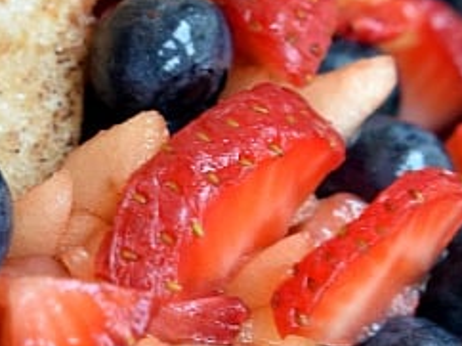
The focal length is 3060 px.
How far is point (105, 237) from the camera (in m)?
0.281
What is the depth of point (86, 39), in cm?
29.9
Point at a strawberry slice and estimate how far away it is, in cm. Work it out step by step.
Position in the image: (218, 192)
Endpoints: (115, 280), (314, 109)
Size in pixels = √((314 − 115)² + (280 − 109)²) = 262 px
Actual size ≈ 2.4 cm
Distance = focal length × actual size ÷ size in pixels = 3060 × 2.4 ÷ 262 = 28.0 cm
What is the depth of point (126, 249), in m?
0.278
